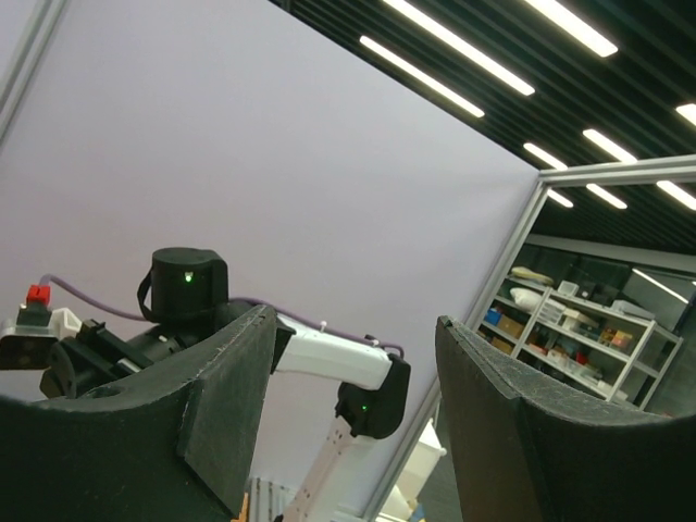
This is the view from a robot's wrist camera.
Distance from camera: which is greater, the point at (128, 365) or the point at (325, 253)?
The point at (325, 253) is farther.
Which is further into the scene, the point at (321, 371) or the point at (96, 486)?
Looks like the point at (321, 371).
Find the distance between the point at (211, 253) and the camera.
Depth: 44 cm.
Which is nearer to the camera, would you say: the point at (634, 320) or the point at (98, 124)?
Closer: the point at (98, 124)
